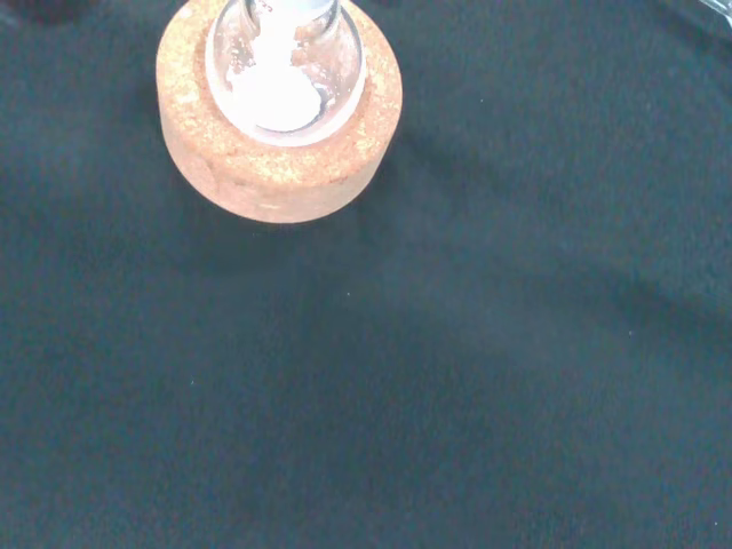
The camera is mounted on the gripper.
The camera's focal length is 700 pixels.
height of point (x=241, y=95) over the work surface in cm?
3cm

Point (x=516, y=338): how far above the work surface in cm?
0cm

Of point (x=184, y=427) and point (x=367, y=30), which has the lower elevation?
Point (x=184, y=427)

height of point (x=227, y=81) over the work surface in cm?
3cm

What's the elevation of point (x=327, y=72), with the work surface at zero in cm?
4cm

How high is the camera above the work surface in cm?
22cm

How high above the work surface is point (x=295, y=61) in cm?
5cm

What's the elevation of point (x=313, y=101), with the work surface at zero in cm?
3cm

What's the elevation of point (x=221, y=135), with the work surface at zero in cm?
3cm

